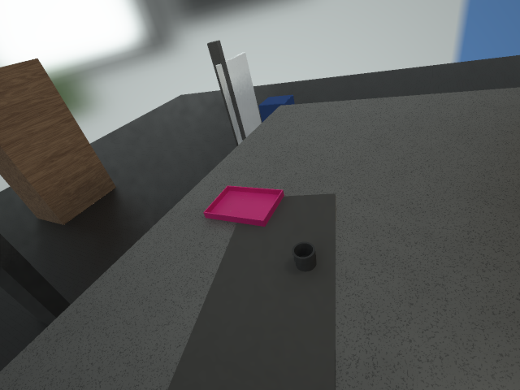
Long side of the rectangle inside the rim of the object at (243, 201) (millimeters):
149 millimetres
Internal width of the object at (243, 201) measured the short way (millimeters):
104 millimetres
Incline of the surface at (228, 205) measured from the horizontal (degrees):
0°
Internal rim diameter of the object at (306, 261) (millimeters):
30 millimetres
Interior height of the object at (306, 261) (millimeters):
27 millimetres
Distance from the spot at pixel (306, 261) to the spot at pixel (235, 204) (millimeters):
266 millimetres
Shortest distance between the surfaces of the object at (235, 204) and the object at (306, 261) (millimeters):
112 millimetres
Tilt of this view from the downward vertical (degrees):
57°
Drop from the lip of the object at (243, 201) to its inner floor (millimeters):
14 millimetres
